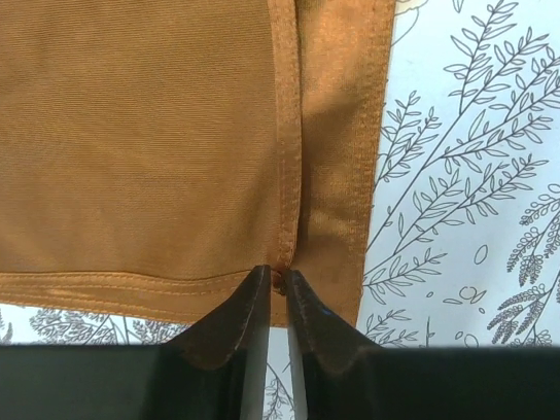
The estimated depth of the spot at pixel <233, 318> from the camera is 93 millimetres.
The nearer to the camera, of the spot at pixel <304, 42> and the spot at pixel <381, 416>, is the spot at pixel <381, 416>.
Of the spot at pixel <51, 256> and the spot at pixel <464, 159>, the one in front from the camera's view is the spot at pixel <464, 159>.
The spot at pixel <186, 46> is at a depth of 134 millimetres.
